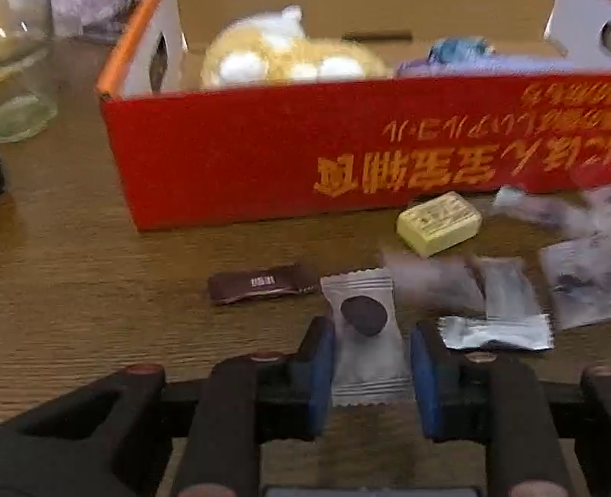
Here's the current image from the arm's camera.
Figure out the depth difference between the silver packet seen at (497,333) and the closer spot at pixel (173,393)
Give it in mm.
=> Roughly 101 millimetres
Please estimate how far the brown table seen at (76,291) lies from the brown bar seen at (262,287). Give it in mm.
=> Roughly 82 millimetres
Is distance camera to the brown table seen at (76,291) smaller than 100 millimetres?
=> No
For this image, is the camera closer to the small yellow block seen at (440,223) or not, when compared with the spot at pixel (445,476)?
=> No
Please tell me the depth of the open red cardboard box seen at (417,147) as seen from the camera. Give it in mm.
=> Roughly 241 millimetres
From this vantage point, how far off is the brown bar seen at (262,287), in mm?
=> Roughly 227 millimetres
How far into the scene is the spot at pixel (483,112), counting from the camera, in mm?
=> Roughly 232 millimetres
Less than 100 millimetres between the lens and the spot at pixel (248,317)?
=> No
